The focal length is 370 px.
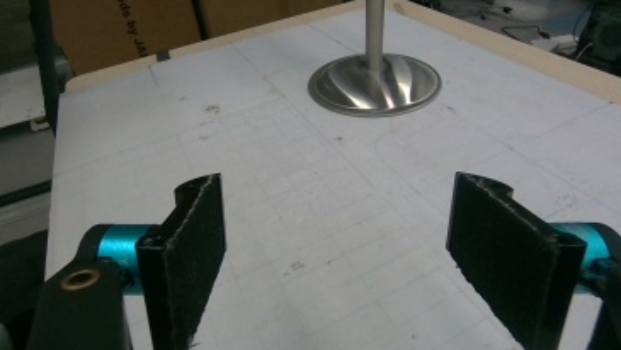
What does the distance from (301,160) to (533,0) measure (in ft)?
9.819

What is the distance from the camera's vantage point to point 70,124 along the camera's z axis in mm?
419

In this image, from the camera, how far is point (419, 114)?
371 millimetres

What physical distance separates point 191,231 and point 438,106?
34.8 centimetres

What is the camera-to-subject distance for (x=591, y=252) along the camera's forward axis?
7.0 centimetres

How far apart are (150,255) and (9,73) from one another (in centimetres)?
272.9

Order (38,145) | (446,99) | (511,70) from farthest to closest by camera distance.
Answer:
1. (38,145)
2. (511,70)
3. (446,99)

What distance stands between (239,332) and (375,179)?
159 millimetres

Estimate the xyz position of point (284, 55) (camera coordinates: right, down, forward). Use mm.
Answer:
(-35, -165, 512)

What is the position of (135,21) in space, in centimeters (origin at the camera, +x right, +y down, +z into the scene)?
(-79.3, -69.6, 165.8)

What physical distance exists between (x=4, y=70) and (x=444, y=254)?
269.9 centimetres

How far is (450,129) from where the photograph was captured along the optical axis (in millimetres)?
348

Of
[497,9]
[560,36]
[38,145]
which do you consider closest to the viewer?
[38,145]

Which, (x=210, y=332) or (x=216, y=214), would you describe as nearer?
(x=216, y=214)

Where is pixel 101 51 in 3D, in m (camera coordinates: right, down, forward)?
(-0.944, -0.556, 1.644)

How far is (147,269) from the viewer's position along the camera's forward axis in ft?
0.220

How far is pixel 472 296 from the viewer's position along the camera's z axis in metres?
0.219

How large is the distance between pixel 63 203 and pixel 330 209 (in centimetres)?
23.3

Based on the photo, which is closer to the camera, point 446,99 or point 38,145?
point 446,99

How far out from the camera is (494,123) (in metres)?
0.349

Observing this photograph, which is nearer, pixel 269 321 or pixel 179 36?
pixel 269 321

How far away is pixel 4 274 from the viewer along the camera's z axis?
0.354m

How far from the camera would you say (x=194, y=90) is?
0.454m
